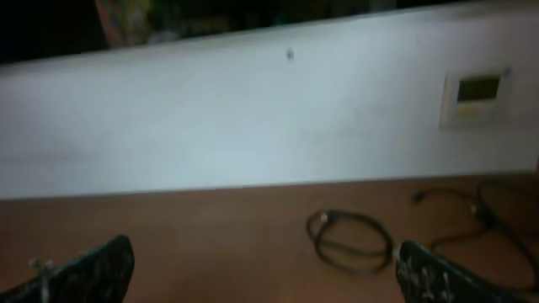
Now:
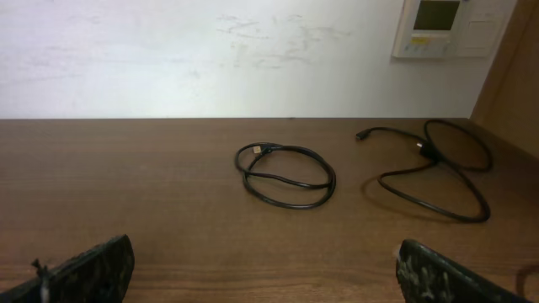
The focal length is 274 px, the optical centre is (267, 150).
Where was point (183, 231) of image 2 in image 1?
[273, 291]
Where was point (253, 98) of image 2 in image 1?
[316, 165]
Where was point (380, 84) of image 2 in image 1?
[431, 147]
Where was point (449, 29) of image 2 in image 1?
[493, 98]
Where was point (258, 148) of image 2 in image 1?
[324, 216]
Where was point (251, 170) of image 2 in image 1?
[320, 237]
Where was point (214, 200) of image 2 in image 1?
[293, 265]
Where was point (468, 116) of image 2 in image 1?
[532, 168]
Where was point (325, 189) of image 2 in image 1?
[383, 257]
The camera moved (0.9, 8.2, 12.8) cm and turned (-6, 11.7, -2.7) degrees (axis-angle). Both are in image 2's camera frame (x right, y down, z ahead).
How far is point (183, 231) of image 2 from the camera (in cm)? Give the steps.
Match in image 1: (273, 291)
Lens distortion: small
With the camera's turn undone = (273, 291) rotated by (6, -11.7, 2.7) degrees = (212, 257)
Shift in x = 212 − 183 = 29 px
Pixels from centre = 212 − 267 = -55 px
Depth = (focal length × move right − pixels from centre × move ahead) / shift = (274 × 0.9 − (-55) × 12.8) / 29 = (246.6 − (-704)) / 29 = 950.6 / 29 = 32.8 cm
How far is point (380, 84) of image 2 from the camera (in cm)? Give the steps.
Match in image 1: (431, 147)
Lens distortion: small
With the camera's turn undone = (431, 147) rotated by (6, -11.7, 2.7) degrees = (364, 126)
Shift in y = 126 − 84 = 42 px
Pixels from centre = 126 − 150 = -24 px
Depth = (focal length × move down − pixels from centre × move ahead) / shift = (274 × 8.2 − (-24) × 12.8) / 42 = (2246.8 − (-307.2)) / 42 = 2554 / 42 = 60.8 cm
